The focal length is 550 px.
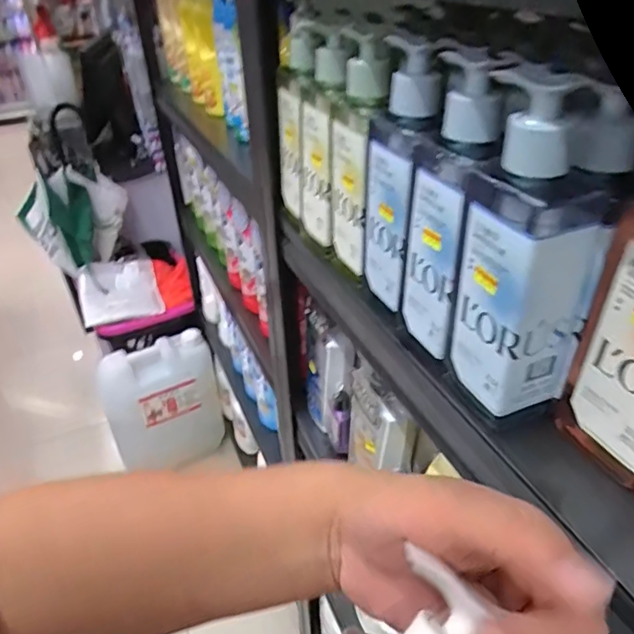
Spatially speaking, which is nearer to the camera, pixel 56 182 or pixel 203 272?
pixel 203 272

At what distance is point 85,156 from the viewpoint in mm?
2228

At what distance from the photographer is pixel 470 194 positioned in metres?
0.33

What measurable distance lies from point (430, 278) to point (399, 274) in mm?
53

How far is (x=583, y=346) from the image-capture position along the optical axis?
13.59 inches

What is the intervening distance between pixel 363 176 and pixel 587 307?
21.2cm

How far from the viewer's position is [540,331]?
1.089 ft

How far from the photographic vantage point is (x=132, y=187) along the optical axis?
2138 mm

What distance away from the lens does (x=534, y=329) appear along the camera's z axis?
0.33m

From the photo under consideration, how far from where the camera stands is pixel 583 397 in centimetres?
35.2

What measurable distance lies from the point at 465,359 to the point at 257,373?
93.8 cm

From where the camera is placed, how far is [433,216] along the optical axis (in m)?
0.38

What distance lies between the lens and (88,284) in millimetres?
2025

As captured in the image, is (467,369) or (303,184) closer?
(467,369)

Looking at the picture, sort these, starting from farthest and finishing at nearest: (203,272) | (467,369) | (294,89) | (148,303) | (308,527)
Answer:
(148,303), (203,272), (294,89), (467,369), (308,527)

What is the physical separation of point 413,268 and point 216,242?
3.257 feet

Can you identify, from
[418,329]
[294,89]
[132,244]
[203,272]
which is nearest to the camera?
[418,329]

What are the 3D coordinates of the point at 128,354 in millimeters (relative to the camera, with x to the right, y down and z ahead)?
(-618, 122, 1790)

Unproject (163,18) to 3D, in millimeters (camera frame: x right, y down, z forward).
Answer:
(-377, -736, 1343)

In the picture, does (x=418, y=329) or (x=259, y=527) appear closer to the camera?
(x=259, y=527)

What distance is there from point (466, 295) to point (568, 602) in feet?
0.68

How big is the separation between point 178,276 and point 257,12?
153.4cm

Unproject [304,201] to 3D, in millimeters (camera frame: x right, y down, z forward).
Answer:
(-14, -126, 596)
